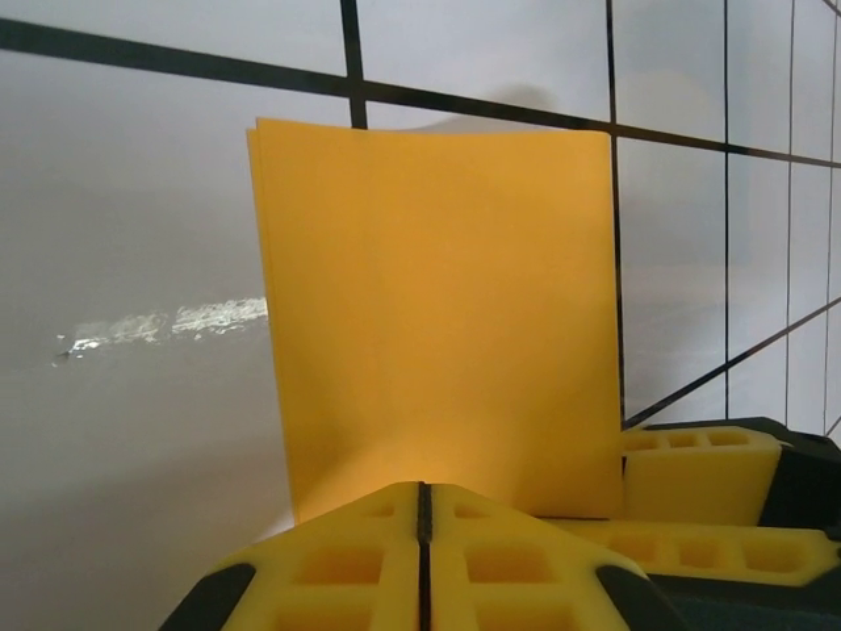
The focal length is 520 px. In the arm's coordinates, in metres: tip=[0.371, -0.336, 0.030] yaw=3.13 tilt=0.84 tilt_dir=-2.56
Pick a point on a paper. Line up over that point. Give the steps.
Paper: pixel (440, 317)
Going straight down, the gripper lands at: (362, 481)
Error right in the image ≈ 0.021 m
Error up in the image ≈ 0.034 m
Image right, in the arm's axes = (cos(yaw), sin(yaw)) = (cos(3.13), sin(3.13)) = (-1.000, 0.012)
Image up, in the arm's axes = (-sin(yaw), cos(yaw)) = (-0.012, -1.000)
Move = error right × image right + error up × image up = 0.021 × (-1.000, 0.012) + 0.034 × (-0.012, -1.000) = (-0.021, -0.034) m
Goal = tip + move = (0.371, -0.336) + (-0.021, -0.034) = (0.350, -0.370) m
Length of the move = √((-0.021)² + (-0.034)²) = 0.040 m
Already lined up (within 0.02 m)? 0.040 ≥ 0.02, so no
